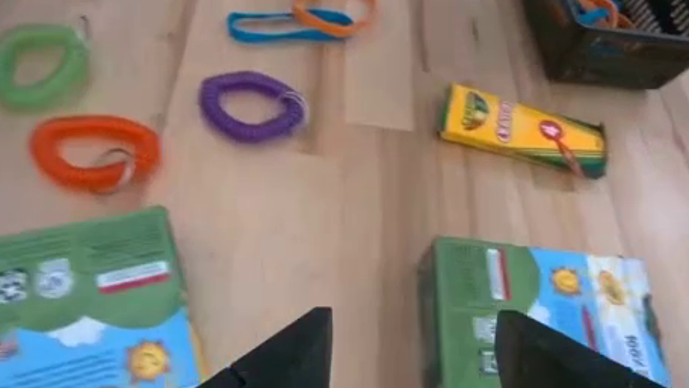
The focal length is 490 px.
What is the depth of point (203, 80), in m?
0.271
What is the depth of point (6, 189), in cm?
21.8
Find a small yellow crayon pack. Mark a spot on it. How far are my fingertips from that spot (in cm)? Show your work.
Where the fingertips would meet: at (425, 325), depth ≈ 10.9 cm
Small yellow crayon pack: at (497, 126), depth ≈ 28.0 cm
Forward = object depth - fingertip depth = 28.0 - 10.9 = 17.1 cm
Right of the fingertips ≈ 5.8 cm
Down from the fingertips ≈ -8.5 cm
Straight-line distance = sqrt(forward^2 + right^2 + down^2) = sqrt(17.1^2 + 5.8^2 + (-8.5)^2) = 20.0 cm
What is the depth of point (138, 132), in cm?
23.8
